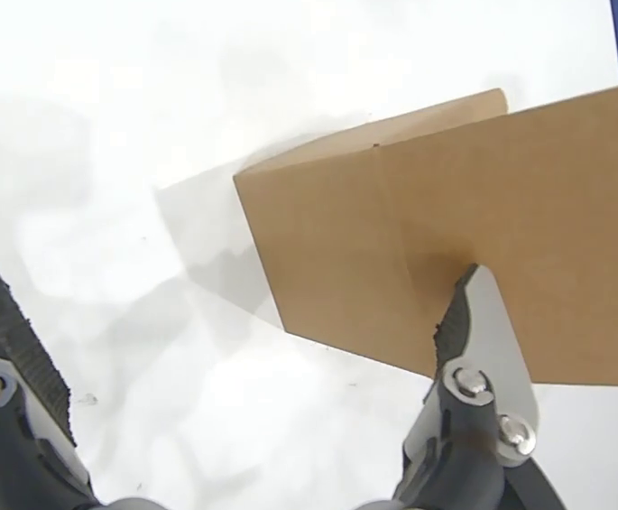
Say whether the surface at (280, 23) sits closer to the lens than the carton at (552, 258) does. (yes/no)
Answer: No
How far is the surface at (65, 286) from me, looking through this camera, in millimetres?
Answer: 145 mm
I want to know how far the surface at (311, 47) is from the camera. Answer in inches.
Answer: 8 in
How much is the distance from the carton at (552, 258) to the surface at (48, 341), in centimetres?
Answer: 16 cm
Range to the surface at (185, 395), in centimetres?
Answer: 18 cm
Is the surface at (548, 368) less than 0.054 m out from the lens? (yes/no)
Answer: No
